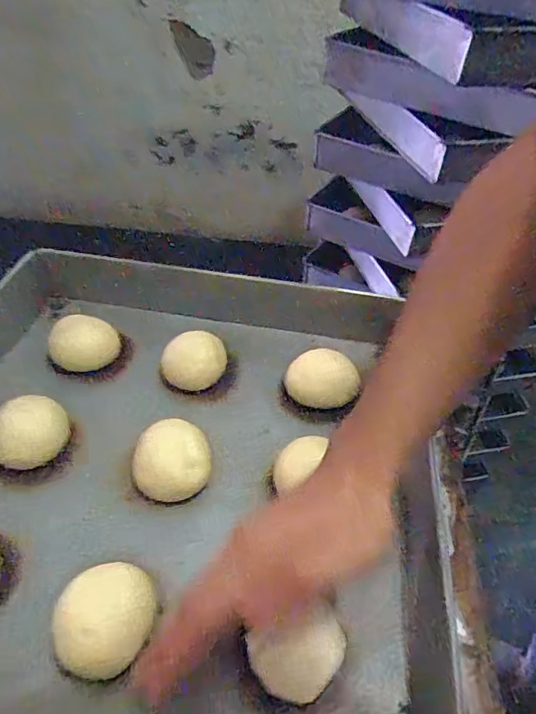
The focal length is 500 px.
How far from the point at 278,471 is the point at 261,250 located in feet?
0.716

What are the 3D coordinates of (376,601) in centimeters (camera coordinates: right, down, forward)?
(7.7, 17.4, 35.9)

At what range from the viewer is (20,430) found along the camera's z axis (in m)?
0.422

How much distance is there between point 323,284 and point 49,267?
29.7cm

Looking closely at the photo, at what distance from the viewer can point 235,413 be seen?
48.3 cm

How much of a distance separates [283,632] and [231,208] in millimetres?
357

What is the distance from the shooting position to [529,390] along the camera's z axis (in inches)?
14.58

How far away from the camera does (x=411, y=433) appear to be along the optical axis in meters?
0.418

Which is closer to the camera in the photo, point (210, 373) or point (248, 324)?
point (210, 373)

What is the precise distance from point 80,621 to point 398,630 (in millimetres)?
209

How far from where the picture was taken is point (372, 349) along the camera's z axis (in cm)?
54.7

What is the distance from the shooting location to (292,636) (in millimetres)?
342

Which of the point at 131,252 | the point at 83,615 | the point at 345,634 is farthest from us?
the point at 131,252

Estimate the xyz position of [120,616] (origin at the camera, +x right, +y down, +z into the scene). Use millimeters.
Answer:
(-93, 164, 318)

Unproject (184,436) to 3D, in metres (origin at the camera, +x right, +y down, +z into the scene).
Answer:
(-0.068, 0.065, 0.411)

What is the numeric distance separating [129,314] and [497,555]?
1.405 ft

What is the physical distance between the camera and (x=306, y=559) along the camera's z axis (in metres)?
0.379

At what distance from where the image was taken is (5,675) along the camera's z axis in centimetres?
31.0

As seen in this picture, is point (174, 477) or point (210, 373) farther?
point (210, 373)

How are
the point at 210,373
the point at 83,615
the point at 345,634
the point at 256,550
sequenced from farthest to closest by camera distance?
the point at 210,373, the point at 256,550, the point at 345,634, the point at 83,615

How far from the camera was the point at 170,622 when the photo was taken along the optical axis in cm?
34.1

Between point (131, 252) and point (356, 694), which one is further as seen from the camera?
point (131, 252)

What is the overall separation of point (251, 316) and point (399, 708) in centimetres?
37.0
